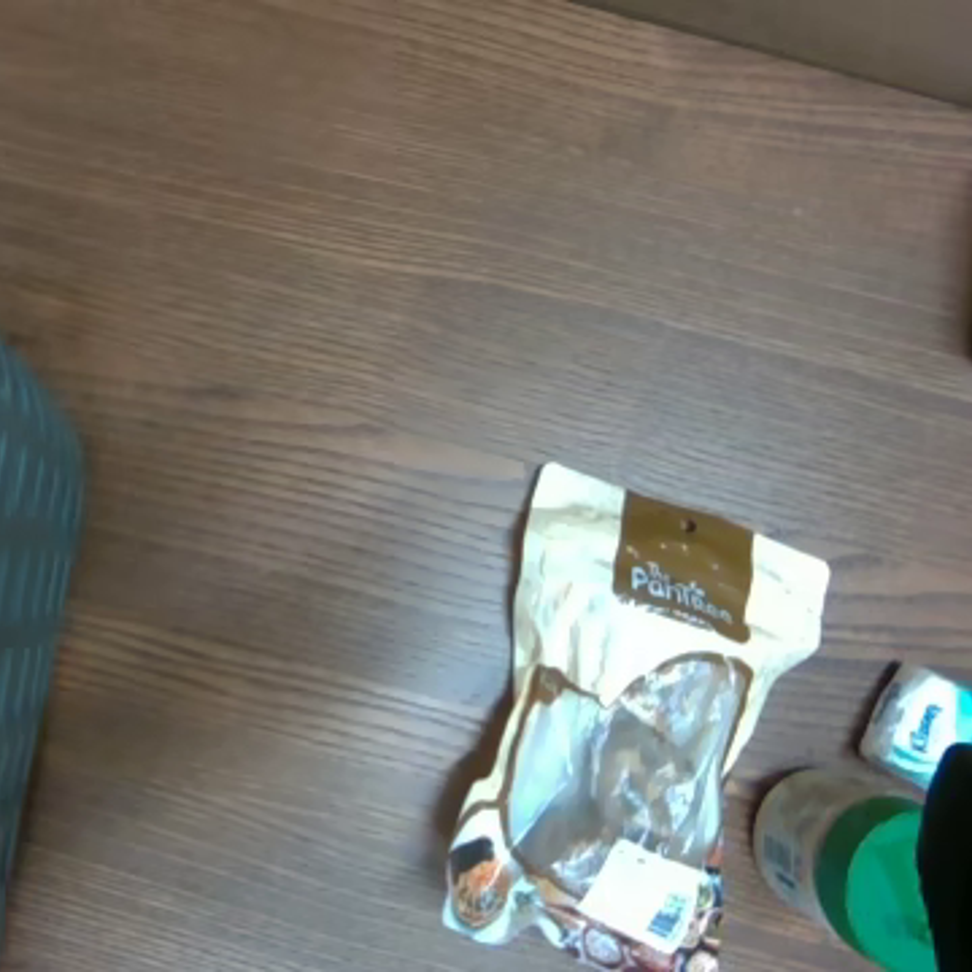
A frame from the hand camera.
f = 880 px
Down or up — which way should the gripper shift in the frame to retreat from the printed barcode located at (668, 919)?
up
Which horizontal direction should the printed barcode located at (668, 919) be moved so that it is in the centre of the image, not off to one side?
left
